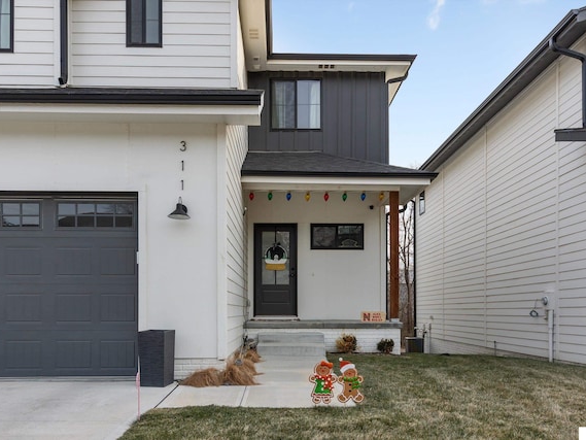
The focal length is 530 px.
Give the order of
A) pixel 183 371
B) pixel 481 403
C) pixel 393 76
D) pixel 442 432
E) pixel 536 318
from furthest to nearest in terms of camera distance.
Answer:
pixel 393 76
pixel 536 318
pixel 183 371
pixel 481 403
pixel 442 432

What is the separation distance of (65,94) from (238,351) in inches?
176

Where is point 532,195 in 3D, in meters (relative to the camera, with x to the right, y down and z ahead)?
(4.61, -0.48, 10.04)

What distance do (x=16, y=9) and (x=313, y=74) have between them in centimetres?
632

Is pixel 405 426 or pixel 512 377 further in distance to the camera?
pixel 512 377

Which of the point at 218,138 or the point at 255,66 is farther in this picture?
the point at 255,66

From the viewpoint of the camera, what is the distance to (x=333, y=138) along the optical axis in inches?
455

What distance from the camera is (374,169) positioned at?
9680 mm

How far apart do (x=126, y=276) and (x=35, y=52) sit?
3083 millimetres

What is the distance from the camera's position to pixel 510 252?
10959 mm

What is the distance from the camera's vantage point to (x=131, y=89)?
6.48 metres

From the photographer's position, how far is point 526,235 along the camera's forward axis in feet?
33.6

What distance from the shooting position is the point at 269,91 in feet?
37.9

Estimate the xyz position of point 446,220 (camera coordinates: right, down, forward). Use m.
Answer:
(4.56, 0.00, 15.58)

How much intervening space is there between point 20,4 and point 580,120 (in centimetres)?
820

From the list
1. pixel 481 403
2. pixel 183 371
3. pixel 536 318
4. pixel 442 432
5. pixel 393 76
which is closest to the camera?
pixel 442 432

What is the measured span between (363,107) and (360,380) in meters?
7.82

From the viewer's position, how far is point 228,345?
22.4ft

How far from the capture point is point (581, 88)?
812 centimetres

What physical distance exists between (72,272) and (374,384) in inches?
156

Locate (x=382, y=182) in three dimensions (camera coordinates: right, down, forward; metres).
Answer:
(1.61, -0.67, 9.42)

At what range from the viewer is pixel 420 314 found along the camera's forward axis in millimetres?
18079

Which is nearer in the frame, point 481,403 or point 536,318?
point 481,403
